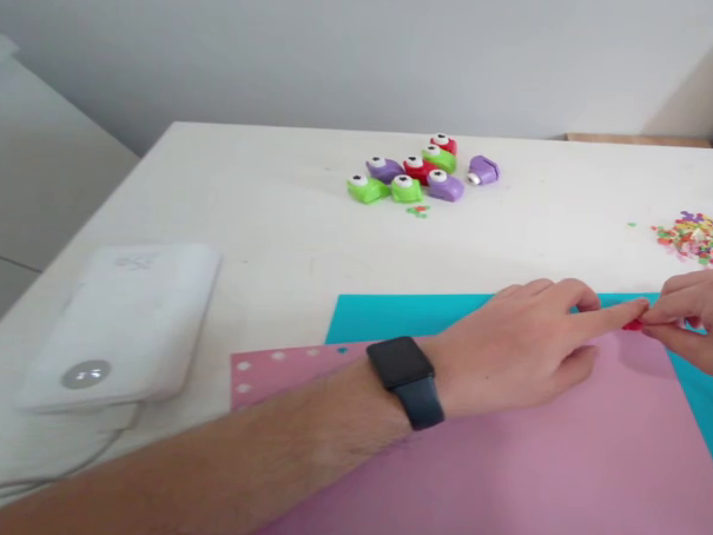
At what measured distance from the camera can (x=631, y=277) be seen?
264 millimetres

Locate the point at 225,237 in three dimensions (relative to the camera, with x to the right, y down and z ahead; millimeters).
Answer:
(-96, -32, 404)

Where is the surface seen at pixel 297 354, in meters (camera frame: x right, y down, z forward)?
(-0.036, 0.079, 0.300)

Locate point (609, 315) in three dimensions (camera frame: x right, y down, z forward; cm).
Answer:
(14.6, 4.0, 19.5)

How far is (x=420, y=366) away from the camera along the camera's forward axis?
0.190m

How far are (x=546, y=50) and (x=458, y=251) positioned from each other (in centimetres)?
83.8

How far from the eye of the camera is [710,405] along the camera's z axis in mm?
178

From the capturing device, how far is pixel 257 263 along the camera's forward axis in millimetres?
376

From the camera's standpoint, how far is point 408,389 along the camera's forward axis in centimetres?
18.6

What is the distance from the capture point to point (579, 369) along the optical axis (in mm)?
208

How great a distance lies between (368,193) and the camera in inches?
15.34

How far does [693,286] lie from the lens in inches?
6.15

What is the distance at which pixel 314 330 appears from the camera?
321 mm

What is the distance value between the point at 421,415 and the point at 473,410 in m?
0.030
